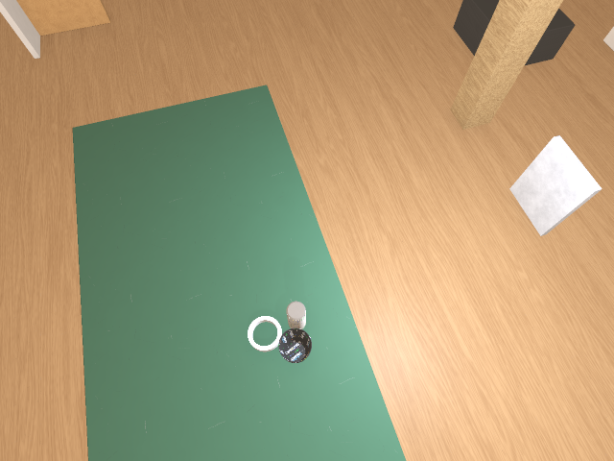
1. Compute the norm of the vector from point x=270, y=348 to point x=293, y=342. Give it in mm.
69 mm
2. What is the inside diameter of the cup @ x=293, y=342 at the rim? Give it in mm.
86 mm
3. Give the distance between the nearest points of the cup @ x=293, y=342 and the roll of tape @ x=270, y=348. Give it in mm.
23 mm
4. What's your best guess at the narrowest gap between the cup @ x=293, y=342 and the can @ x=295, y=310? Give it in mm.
16 mm
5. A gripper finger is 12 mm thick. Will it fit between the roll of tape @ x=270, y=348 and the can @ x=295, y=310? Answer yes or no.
yes
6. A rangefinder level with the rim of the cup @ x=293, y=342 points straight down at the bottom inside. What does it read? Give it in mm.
106 mm
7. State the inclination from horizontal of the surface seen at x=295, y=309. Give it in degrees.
0 degrees
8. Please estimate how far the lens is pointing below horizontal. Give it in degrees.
63 degrees
